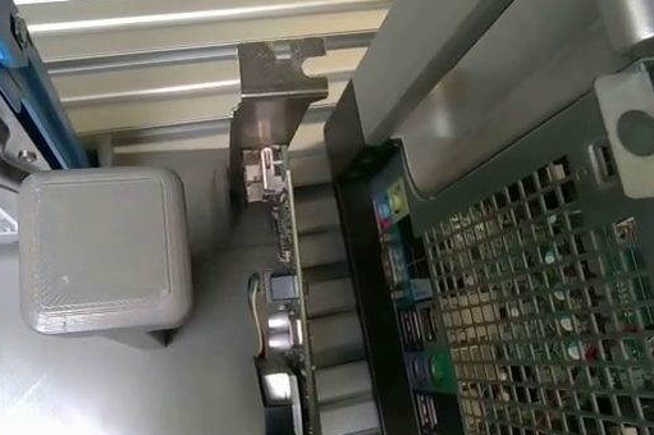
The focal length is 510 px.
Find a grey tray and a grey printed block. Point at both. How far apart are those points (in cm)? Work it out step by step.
Grey tray: at (73, 379), depth ≈ 21.3 cm
Grey printed block: at (106, 250), depth ≈ 8.5 cm
Offset across the image ≈ 7.2 cm
Depth offset = 21.3 - 8.5 = 12.8 cm
Distance = sqrt(offset across the image^2 + depth offset^2) = sqrt(7.2^2 + 12.8^2) = 14.7 cm
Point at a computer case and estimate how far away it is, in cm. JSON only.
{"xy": [535, 340], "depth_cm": 13.4}
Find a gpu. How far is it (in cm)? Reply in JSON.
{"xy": [289, 302], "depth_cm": 14.4}
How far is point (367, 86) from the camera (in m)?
0.181
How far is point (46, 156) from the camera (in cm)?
14.6
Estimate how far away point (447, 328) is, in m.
0.178
